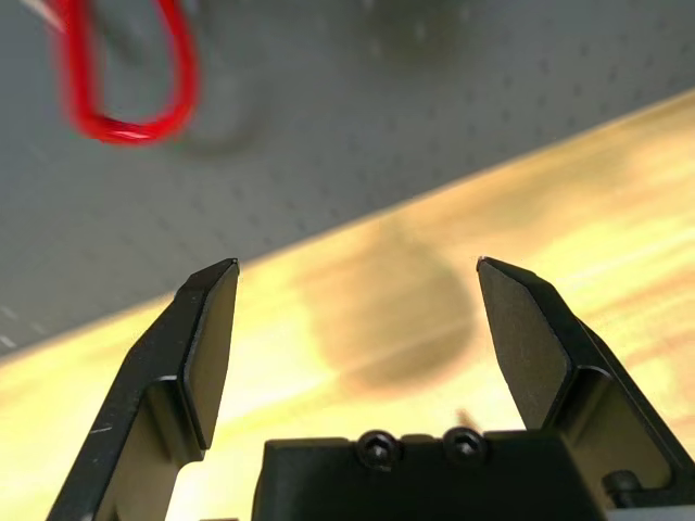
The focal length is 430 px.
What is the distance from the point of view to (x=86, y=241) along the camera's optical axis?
0.236m

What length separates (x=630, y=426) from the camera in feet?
0.231

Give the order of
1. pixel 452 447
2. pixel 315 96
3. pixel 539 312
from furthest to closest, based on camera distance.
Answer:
pixel 315 96, pixel 539 312, pixel 452 447

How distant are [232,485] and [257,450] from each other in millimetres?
20

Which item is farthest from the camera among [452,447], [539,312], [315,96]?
[315,96]

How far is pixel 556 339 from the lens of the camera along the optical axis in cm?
8.4

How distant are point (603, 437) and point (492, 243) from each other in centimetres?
19.9

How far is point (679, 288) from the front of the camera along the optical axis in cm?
22.5

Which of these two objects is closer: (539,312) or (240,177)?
(539,312)

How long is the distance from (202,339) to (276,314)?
18.3cm

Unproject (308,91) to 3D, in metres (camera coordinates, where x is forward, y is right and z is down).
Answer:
(0.212, -0.018, -0.086)

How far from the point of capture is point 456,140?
0.886ft

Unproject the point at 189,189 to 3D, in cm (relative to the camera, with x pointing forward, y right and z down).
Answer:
(23.1, -8.5, -4.0)

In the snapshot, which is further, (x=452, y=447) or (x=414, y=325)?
(x=414, y=325)

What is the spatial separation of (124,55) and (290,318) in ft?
0.529

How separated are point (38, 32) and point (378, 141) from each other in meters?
0.164

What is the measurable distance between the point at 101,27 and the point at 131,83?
24 millimetres

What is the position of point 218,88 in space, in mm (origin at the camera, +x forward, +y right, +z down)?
(197, -59, -81)

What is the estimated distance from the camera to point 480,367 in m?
0.223

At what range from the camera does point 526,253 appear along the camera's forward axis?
258mm

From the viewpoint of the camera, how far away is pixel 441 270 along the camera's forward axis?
26.3 centimetres

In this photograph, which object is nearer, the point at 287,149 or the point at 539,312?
the point at 539,312

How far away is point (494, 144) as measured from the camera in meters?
0.283
